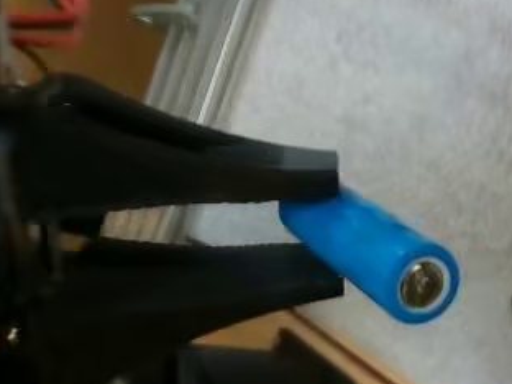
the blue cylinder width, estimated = 17 millimeters
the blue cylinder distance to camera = 206 millimeters
